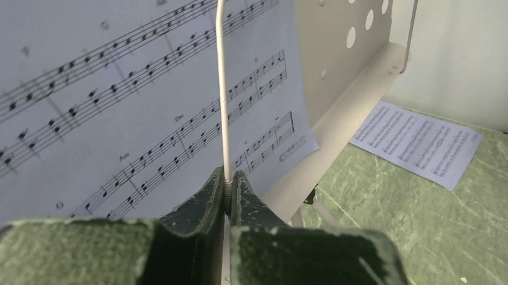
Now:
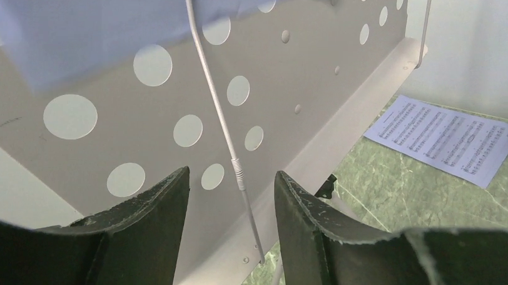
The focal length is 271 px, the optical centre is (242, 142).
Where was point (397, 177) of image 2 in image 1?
[372, 179]
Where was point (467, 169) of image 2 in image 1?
[436, 172]
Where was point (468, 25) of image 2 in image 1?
[439, 35]
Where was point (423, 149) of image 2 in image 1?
[396, 151]
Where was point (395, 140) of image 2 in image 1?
[371, 143]
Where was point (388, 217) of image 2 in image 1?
[363, 219]
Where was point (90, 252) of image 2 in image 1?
on the gripper
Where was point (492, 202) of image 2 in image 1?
[458, 204]
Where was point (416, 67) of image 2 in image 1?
[400, 72]
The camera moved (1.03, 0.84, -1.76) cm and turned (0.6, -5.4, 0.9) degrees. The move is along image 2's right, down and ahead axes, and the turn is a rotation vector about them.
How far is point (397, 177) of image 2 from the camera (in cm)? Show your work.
Same point in image 1: (372, 179)
Lens distortion: small
Corrected for the turn = (372, 179) rotated by (-0.6, 5.4, -0.9) degrees = (406, 182)
Shift in x = 406 - 397 = 9 px, too small to triangulate
Depth by eye ~ 67.3 cm
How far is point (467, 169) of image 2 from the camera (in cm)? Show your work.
Same point in image 1: (436, 172)
Lens distortion: small
Corrected for the turn = (436, 172) rotated by (-0.6, 5.4, -0.9) degrees = (478, 174)
Shift in x = 478 - 467 = 11 px
Pixels from centre = 478 - 242 = 236 px
Depth = (focal length * move right - pixels from centre * move ahead) / shift = (271 * 1.03 - 236 * (-1.76)) / 11 = (279.13 - (-415.36)) / 11 = 694.49 / 11 = 63.1 cm
